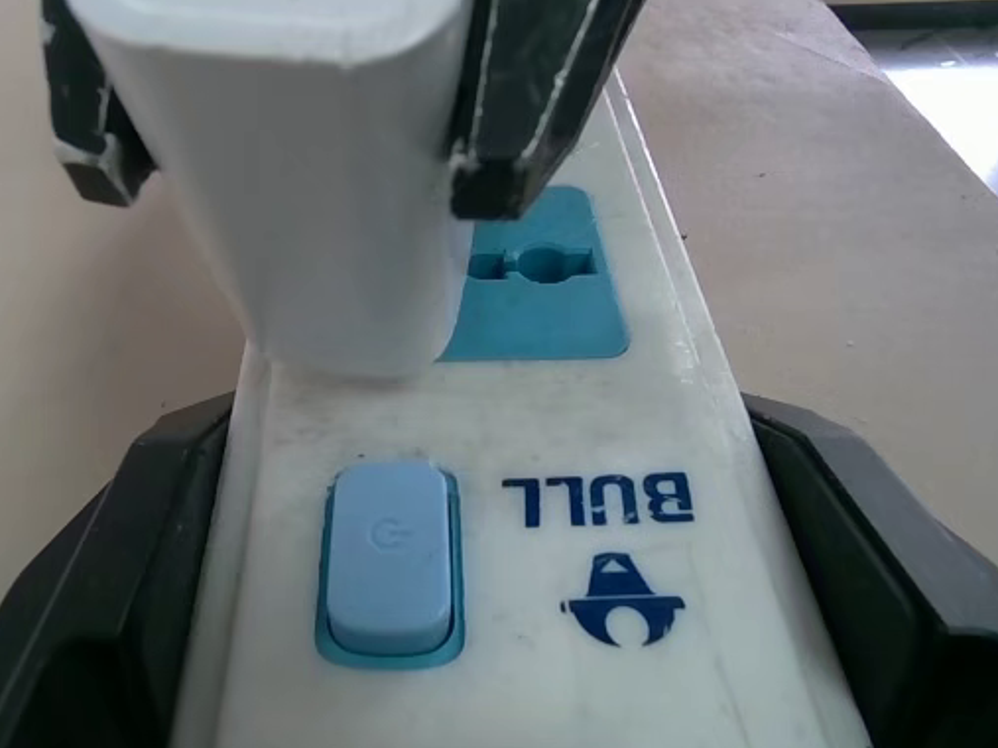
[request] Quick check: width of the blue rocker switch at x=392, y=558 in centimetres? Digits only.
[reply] 1.2
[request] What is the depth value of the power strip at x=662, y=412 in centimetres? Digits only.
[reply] 8.8
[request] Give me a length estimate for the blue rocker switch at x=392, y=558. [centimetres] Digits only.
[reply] 1.9
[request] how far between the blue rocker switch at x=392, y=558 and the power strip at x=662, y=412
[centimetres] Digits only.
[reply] 3.6
